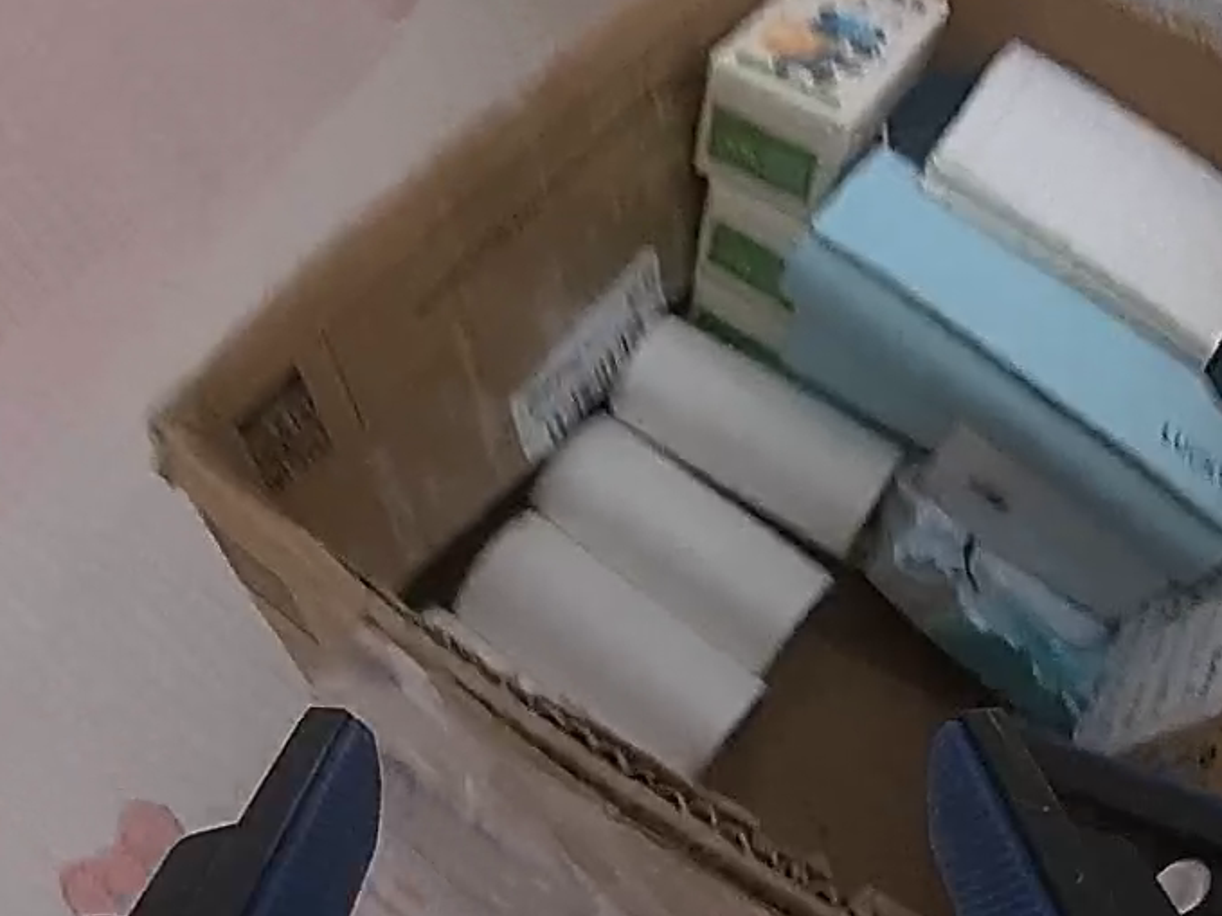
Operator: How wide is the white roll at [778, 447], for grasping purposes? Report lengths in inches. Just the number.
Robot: 1.7
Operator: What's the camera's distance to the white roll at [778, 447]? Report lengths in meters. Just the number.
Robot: 0.371
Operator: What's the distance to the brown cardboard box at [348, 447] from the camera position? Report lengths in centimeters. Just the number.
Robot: 27.5
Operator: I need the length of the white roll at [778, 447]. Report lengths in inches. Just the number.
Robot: 3.8
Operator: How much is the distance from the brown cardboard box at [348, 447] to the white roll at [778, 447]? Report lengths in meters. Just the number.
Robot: 0.153
